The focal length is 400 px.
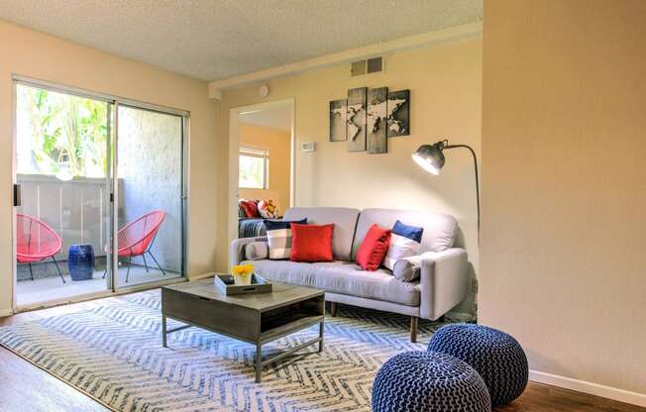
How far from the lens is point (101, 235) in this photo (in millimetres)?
4215

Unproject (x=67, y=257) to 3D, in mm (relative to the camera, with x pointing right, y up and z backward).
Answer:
(-2585, -527, -4039)

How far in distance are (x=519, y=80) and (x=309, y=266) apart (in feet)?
6.88

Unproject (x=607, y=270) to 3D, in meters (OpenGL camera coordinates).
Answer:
(1.46, -0.33, -2.04)

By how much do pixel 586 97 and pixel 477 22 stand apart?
1.52 meters

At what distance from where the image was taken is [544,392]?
211 centimetres

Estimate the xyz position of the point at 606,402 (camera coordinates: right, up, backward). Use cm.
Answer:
(143, -99, -201)

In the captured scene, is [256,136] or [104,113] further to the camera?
[256,136]

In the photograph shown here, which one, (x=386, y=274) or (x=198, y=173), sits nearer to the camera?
(x=386, y=274)

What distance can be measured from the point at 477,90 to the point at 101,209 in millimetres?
3870

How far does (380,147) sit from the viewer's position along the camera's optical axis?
3.90 meters

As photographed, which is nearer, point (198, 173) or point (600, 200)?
point (600, 200)

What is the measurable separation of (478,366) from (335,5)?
265cm

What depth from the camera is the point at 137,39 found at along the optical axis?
12.2ft

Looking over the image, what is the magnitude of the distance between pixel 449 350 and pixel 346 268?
144 cm

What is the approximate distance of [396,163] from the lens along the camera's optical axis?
384 cm

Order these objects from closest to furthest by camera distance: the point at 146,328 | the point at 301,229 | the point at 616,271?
the point at 616,271 → the point at 146,328 → the point at 301,229

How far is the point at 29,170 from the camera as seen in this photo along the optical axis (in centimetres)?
368

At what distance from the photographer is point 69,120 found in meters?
3.97

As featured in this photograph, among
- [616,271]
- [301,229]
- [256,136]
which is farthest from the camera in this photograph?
[256,136]

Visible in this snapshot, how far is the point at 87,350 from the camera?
2.64 metres

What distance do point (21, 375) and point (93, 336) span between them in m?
0.64

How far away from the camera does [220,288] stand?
2.60 metres
